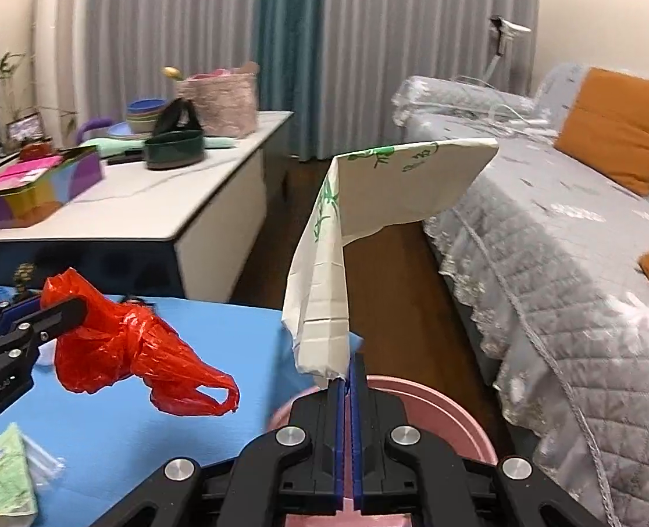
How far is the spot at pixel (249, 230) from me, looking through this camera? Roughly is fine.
Around 85 cm
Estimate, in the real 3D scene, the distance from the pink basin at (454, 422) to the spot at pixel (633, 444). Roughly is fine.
Around 21 cm
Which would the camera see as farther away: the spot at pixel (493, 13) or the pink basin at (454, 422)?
The spot at pixel (493, 13)
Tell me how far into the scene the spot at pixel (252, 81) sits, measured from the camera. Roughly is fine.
Around 90 cm
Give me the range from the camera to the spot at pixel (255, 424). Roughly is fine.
Around 31 cm
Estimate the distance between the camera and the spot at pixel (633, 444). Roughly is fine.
Around 22 cm
